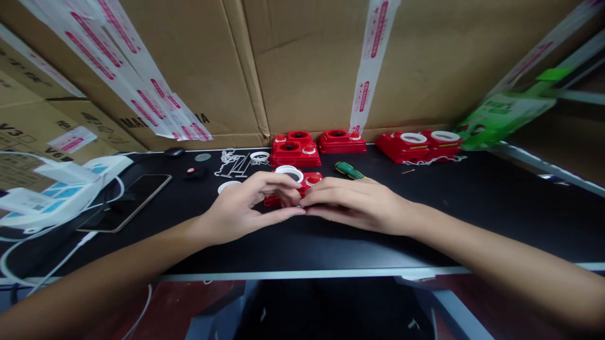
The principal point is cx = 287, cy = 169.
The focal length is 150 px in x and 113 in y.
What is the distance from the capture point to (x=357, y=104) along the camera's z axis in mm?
368

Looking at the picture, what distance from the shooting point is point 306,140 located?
388 millimetres

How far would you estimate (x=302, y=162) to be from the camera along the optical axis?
0.365m

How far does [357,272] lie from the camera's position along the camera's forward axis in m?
0.205

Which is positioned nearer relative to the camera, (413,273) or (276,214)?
(276,214)

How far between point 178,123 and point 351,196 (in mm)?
481

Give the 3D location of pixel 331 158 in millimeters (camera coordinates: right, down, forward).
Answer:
(123, -43, 416)

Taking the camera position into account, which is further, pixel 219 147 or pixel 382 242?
pixel 219 147

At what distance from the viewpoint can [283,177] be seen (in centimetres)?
15.9

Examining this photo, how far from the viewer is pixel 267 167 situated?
38.9 centimetres

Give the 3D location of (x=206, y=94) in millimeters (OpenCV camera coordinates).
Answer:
(-187, -227, 338)

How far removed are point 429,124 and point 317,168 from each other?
36.4 cm

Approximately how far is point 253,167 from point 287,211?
239 millimetres

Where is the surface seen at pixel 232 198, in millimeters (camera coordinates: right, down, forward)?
(-56, 38, 148)

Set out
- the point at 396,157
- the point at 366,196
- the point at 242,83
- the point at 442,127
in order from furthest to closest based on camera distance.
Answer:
the point at 442,127 → the point at 396,157 → the point at 242,83 → the point at 366,196

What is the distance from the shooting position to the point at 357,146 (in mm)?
405

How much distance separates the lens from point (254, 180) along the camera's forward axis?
0.152 meters

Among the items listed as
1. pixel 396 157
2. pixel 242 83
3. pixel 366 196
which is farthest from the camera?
pixel 396 157

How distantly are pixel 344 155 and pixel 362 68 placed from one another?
0.836 ft

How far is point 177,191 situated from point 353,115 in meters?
0.505

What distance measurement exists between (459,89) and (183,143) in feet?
2.421

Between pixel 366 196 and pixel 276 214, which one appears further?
pixel 276 214

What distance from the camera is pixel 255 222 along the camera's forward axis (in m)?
0.166
